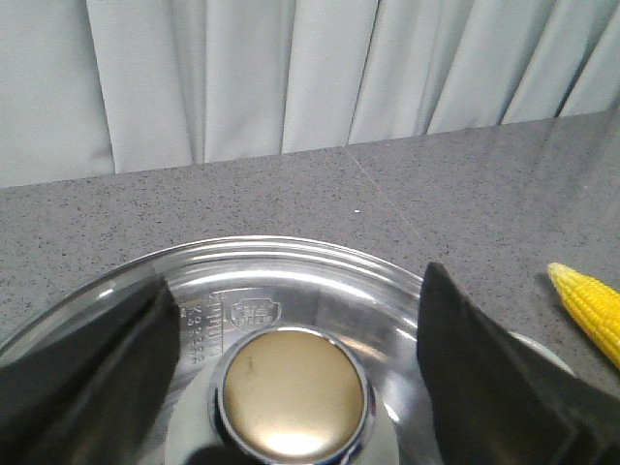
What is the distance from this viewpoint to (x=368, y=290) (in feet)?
0.798

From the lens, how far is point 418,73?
0.597 metres

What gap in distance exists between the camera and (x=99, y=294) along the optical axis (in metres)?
0.214

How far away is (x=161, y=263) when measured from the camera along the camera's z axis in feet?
0.769

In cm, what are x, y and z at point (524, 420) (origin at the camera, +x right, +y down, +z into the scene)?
(3.2, 3.2, 7.3)

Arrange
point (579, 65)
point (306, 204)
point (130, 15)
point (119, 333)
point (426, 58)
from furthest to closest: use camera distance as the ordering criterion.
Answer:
point (579, 65) → point (426, 58) → point (306, 204) → point (130, 15) → point (119, 333)

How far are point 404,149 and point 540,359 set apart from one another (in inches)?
22.28

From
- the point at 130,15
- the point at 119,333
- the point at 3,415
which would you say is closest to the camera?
the point at 3,415

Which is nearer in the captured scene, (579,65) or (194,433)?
(194,433)

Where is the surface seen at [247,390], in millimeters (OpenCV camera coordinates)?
(-17, 48, 127)

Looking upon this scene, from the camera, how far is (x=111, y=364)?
3.11 inches

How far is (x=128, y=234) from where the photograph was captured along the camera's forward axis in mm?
440

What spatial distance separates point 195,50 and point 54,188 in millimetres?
196

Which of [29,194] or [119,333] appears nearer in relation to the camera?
[119,333]

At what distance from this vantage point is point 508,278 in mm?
458

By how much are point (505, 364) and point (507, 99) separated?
69.1cm

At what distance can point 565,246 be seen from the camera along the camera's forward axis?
1.666 ft

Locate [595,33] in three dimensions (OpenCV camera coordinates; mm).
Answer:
(404, -252, 680)

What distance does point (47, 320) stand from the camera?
19.7cm

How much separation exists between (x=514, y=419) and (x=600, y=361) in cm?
39.1

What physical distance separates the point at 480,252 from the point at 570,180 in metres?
0.226

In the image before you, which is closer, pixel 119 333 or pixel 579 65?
pixel 119 333

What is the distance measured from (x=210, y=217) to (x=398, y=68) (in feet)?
0.959
